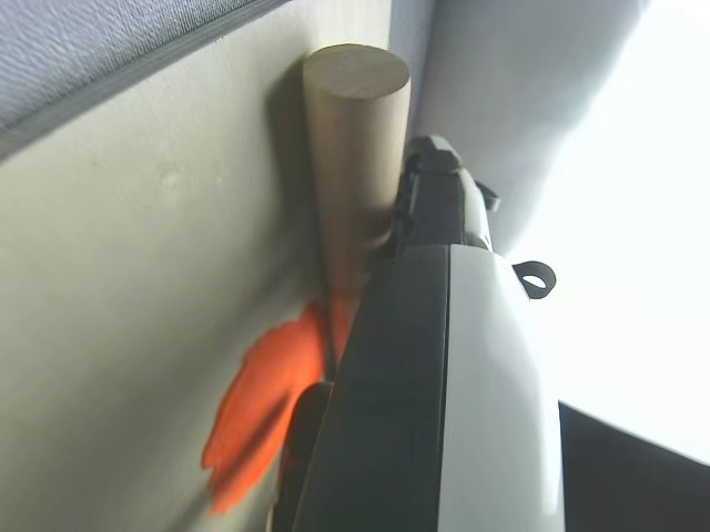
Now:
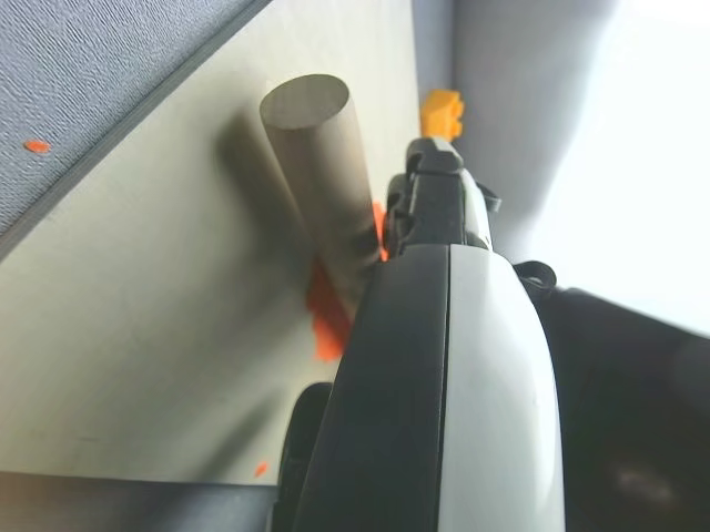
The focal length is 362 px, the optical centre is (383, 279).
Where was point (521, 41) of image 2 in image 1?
[486, 135]
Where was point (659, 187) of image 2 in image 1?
[593, 291]
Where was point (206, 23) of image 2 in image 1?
[57, 72]
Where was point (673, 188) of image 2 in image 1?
[606, 293]
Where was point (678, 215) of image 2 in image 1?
[606, 317]
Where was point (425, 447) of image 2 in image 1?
on the gripper
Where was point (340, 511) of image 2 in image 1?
on the gripper
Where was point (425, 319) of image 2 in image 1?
on the gripper
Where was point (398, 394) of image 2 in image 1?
on the gripper
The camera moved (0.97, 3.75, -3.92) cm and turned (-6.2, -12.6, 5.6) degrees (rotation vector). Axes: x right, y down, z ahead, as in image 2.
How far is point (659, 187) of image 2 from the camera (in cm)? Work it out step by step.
Same point in image 1: (593, 291)
Lens distortion: too large to triangulate
Depth ~ 30.9 cm
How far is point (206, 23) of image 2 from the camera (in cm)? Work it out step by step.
Same point in image 1: (57, 72)
Lens distortion: too large to triangulate
Depth ~ 9.2 cm
